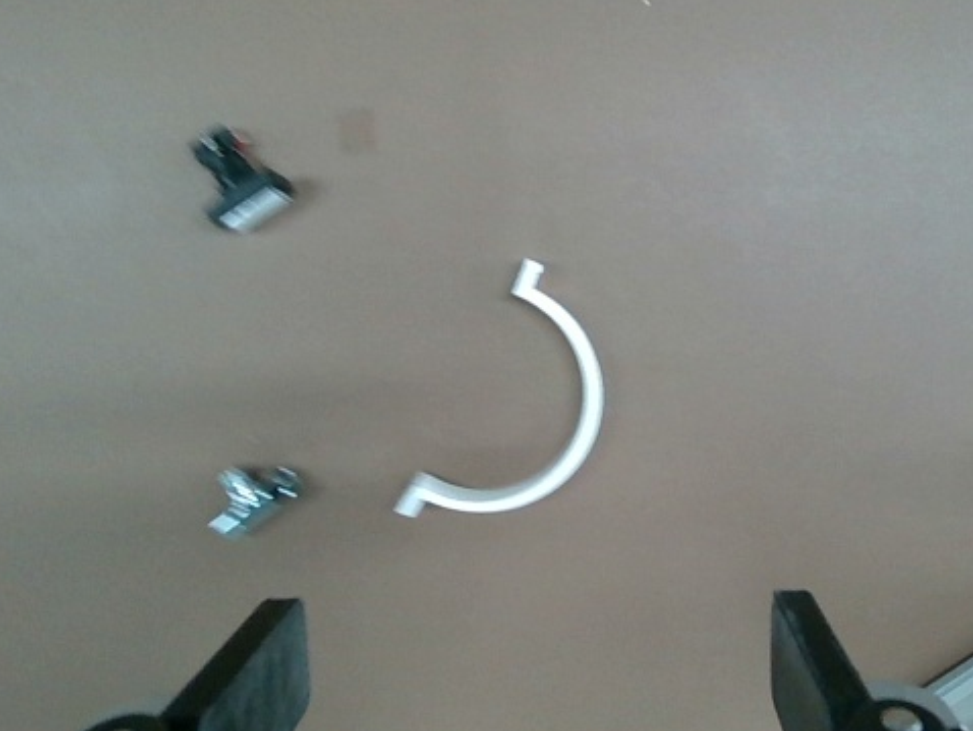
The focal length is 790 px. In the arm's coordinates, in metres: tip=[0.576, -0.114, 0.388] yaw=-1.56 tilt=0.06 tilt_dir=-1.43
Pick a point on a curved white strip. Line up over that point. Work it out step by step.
Curved white strip: at (426, 489)
Where the gripper would land: (545, 360)
Offset right in the image ~ -0.083 m
Offset up in the image ~ -0.085 m
Image right, in the arm's axes = (cos(yaw), sin(yaw)) = (cos(-1.56), sin(-1.56)) = (0.011, -1.000)
Image up, in the arm's axes = (-sin(yaw), cos(yaw)) = (1.000, 0.011)
Move = offset right * image right + offset up * image up = -0.083 * (0.011, -1.000) + (-0.085) * (1.000, 0.011) = (-0.086, 0.082) m
Goal = tip + move = (0.576, -0.114) + (-0.086, 0.082) = (0.490, -0.032) m
Length of the move = sqrt((-0.086)**2 + 0.082**2) = 0.119 m
Already lined up (within 0.02 m)? 0.119 >= 0.02, so no
